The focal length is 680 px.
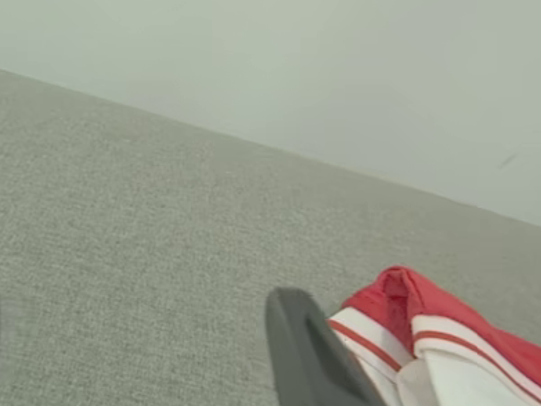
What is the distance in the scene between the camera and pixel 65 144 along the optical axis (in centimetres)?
35.4

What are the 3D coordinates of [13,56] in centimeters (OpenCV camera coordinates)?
(-23.4, -13.6, 59.2)

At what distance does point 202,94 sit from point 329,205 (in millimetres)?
271

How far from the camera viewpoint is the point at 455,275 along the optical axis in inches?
14.41

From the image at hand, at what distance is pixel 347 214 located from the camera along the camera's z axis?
395 mm

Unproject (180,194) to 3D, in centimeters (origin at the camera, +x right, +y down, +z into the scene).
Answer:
(-4.6, -0.4, 34.2)

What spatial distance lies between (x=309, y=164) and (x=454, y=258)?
111mm

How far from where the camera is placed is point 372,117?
0.653m

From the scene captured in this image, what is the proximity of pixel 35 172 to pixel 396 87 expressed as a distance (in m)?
0.406

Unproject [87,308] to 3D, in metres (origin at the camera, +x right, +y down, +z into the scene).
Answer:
(-0.067, 0.039, 0.242)

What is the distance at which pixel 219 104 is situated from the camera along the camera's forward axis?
63.2cm

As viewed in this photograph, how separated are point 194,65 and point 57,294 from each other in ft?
1.330

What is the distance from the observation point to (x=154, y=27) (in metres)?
0.597

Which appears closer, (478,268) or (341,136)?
(478,268)

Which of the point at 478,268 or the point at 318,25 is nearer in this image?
the point at 478,268

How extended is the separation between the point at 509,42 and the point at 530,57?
24 mm

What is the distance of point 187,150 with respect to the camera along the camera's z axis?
0.404 meters

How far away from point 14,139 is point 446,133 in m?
0.436

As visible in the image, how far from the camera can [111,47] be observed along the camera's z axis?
60.1 centimetres

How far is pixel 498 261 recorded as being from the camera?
1.346 ft
